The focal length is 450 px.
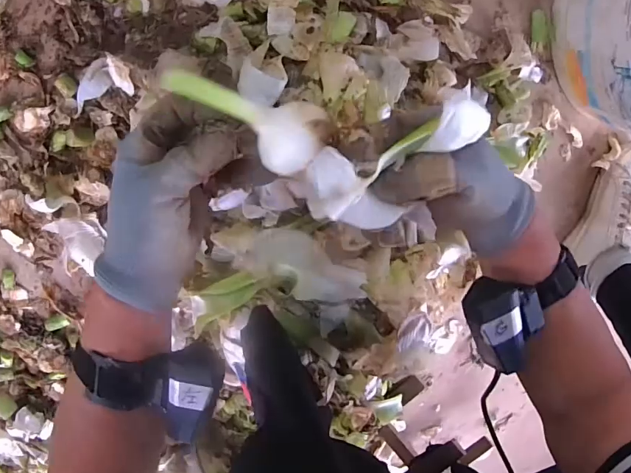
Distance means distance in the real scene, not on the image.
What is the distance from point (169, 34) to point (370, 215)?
0.797 ft

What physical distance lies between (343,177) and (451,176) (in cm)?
5.9

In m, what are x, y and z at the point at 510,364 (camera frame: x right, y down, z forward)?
(0.133, 0.093, 0.284)

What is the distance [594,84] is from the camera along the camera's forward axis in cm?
40.1

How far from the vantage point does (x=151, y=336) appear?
0.27 metres

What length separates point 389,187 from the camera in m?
0.25

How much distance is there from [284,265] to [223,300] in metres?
0.09

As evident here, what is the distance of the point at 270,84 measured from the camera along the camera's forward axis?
327mm

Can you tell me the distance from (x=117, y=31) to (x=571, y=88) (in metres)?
0.50

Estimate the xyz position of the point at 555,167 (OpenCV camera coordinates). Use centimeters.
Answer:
(30.8, -7.8, 51.8)

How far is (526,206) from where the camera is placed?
27.2cm

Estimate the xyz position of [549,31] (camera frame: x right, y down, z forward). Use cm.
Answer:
(27.1, -22.3, 42.6)

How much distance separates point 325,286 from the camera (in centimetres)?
35.0

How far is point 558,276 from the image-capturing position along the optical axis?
0.915 ft

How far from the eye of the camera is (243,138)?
0.25 m

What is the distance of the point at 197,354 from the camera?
26.4cm

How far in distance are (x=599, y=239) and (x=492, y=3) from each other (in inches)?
13.30

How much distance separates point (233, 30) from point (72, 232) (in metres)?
0.24
